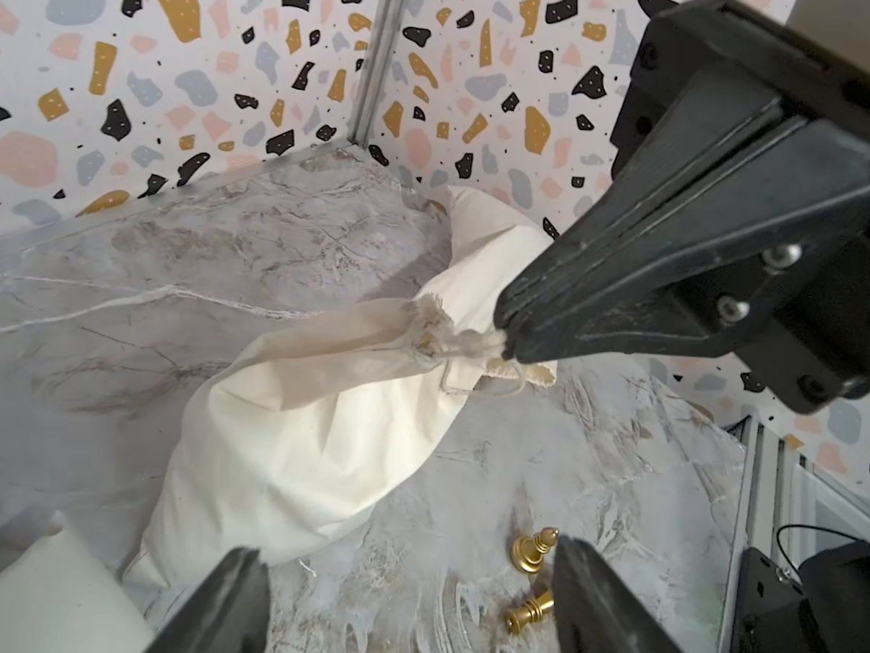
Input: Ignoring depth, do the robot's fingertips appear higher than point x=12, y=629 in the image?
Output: yes
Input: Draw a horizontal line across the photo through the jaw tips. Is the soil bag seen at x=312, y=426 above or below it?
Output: above
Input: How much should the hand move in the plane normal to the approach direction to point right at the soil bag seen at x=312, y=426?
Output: 0.053 m left / 0.095 m down
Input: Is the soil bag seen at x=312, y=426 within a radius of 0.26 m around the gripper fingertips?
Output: yes
